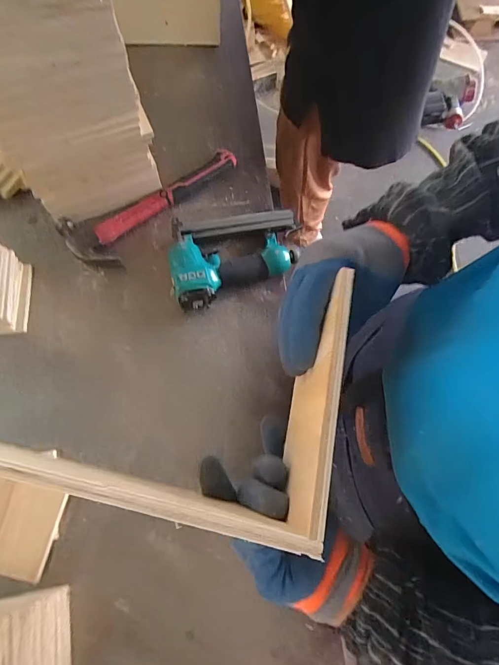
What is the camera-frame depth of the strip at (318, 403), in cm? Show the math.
Edges: (340, 269), (309, 539)
Physical size parallel to the image plane ≈ 21.0 cm
Size in pixels = sqrt((340 - 309)^2 + (539 - 269)^2) = 272 px
Focal length ≈ 380 px
Depth = focal length * physical size / size in pixels = 380 * 21.0 / 272 = 29.3 cm
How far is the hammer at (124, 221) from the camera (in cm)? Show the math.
Edges: (64, 240), (237, 165)
Physical size parallel to the image plane ≈ 32.9 cm
Size in pixels = sqrt((237 - 64)^2 + (240 - 165)^2) = 189 px
Depth = focal length * physical size / size in pixels = 380 * 32.9 / 189 = 66.1 cm
